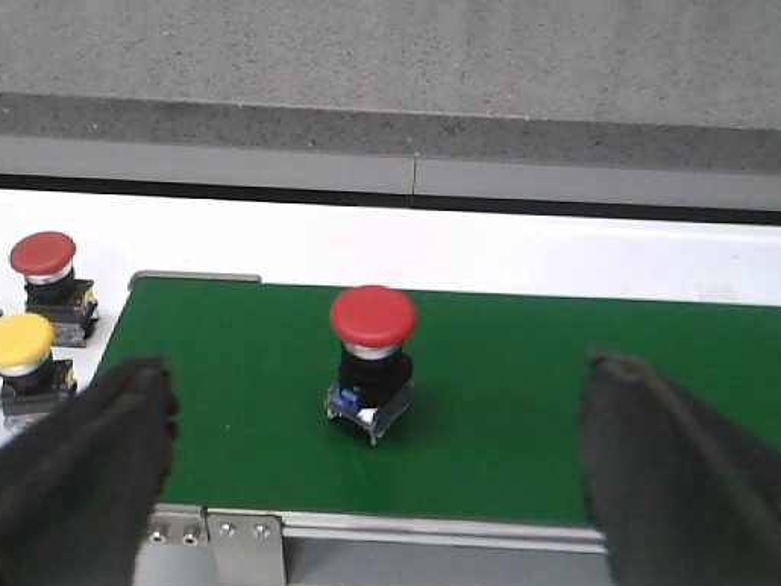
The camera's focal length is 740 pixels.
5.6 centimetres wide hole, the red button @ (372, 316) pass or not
yes

